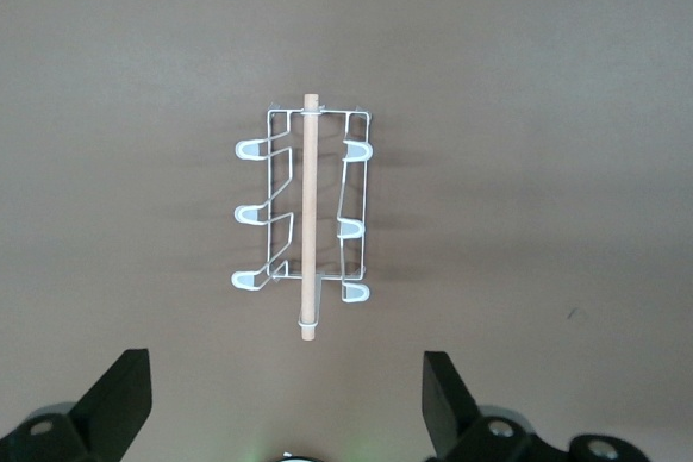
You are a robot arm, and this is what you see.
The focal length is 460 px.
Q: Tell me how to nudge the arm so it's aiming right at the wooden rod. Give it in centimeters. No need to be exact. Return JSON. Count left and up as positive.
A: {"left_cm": 0, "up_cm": 14}
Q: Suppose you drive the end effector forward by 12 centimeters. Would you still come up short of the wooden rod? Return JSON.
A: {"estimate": true}
